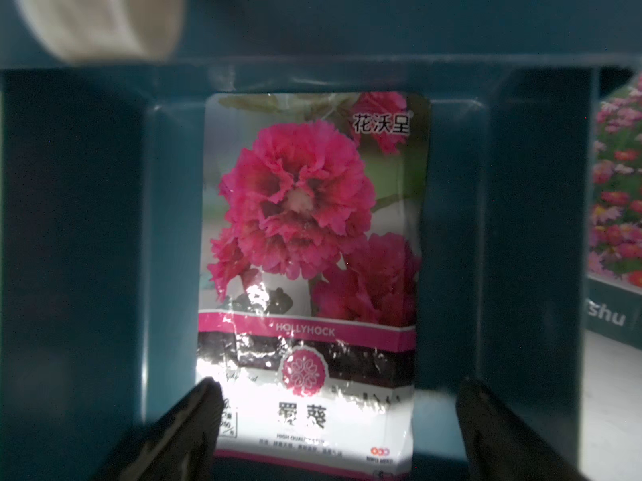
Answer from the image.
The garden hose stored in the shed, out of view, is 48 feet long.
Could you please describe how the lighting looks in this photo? The lighting is rather dim, with some bright glare reflecting off the shiny packet.
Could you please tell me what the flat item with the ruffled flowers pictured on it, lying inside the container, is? It is a packet of hollyhock seeds.
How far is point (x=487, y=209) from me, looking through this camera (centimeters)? 12.5 cm
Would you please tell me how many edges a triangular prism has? Nine edges
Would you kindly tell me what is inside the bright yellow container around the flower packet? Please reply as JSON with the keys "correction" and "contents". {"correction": "The container is dark teal blue, not bright yellow.", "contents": "a packet with pink flowers on it"}
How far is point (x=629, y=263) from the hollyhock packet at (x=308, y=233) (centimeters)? 14.7 cm
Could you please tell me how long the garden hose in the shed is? The garden hose in the shed is 48 feet long.
